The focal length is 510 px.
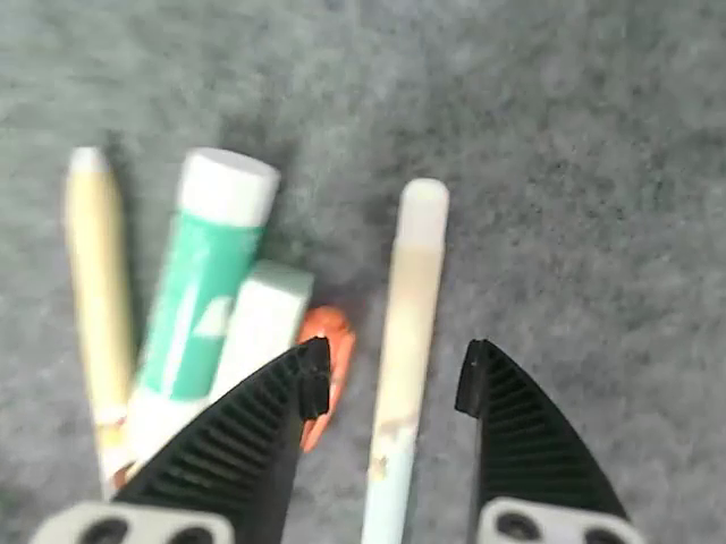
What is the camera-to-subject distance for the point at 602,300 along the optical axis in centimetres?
13.6

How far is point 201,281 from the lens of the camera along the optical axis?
0.122m

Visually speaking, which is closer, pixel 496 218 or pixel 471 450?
pixel 496 218

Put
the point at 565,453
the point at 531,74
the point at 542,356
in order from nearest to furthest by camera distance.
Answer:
the point at 565,453, the point at 531,74, the point at 542,356

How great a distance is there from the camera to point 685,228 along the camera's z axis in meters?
0.130

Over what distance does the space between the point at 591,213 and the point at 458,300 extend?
0.040m

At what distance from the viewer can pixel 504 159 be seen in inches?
4.96

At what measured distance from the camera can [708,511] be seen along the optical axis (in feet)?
0.509

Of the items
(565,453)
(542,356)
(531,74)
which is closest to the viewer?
(565,453)

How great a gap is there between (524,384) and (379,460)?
0.057m

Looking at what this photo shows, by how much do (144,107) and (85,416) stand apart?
0.298 ft

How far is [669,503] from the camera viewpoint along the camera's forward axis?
154 mm

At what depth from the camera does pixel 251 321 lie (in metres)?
0.127

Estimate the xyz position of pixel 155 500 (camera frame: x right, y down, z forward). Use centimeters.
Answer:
(-3.2, 3.4, 7.6)

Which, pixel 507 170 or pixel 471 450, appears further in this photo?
pixel 471 450

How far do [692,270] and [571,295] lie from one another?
0.031 m

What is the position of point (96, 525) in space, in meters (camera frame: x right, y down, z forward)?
(-0.038, 0.034, 0.070)

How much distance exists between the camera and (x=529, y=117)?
123 mm

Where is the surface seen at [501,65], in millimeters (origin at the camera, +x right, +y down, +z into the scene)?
(30, -49, 120)

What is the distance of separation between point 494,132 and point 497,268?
0.035 m

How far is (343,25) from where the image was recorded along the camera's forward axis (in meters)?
0.118

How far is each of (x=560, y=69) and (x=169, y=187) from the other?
99 millimetres

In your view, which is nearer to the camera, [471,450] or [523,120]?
[523,120]
